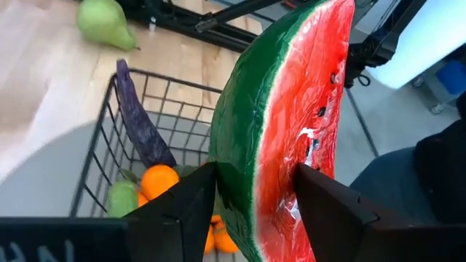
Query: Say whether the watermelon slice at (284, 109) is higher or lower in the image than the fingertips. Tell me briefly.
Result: In the image, the watermelon slice at (284, 109) appears higher than the fingertips.
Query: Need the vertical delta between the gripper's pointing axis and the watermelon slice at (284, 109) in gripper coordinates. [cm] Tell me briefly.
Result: 3.4 cm up in the tool frame.
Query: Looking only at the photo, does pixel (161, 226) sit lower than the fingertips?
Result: Yes.
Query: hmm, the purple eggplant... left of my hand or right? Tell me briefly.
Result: Easy: left.
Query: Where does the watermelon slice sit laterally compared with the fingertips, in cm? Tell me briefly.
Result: For the watermelon slice: 0.8 cm right.
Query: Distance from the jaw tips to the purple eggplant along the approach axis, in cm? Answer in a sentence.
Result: I'd say 17.6 cm.
